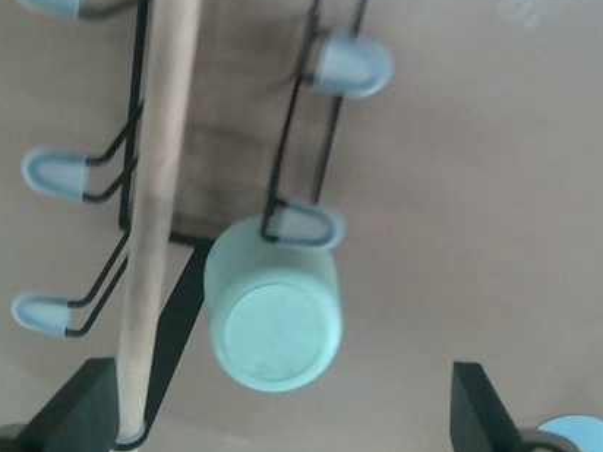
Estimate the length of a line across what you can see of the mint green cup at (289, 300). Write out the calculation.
Actual size ≈ 5.3 cm
Edge pixels: (207, 312), (339, 294)
Size in the image = √((339 - 207)² + (312 - 294)²) = 133 px
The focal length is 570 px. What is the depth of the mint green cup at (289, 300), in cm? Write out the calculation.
Depth = focal length × actual size / size in the image = 570 × 5.3 / 133 = 22.7 cm
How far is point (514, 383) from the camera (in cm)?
44.1
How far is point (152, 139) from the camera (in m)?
0.188
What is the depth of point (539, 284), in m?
0.404
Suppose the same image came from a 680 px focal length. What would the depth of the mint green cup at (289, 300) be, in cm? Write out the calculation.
Depth = focal length × actual size / size in the image = 680 × 5.3 / 133 = 27.1 cm
